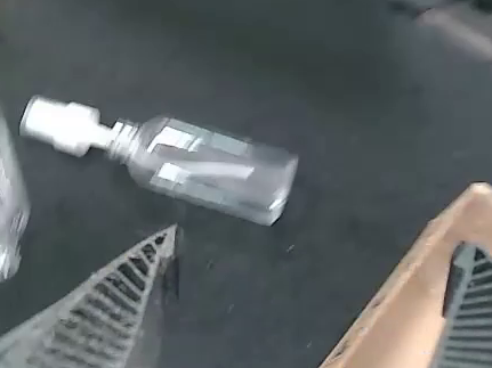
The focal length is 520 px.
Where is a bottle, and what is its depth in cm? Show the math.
Location: (238, 177)
Edge pixels: (26, 110), (289, 192)
Span in pixels = sqrt((289 - 26)^2 + (192 - 110)^2) = 275 px
True span: about 16.9 cm
Depth = focal length * true span / span in pixels = 520 * 16.9 / 275 = 32.0 cm
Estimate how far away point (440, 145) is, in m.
0.355
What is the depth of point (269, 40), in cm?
37.6
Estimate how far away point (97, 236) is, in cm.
29.0
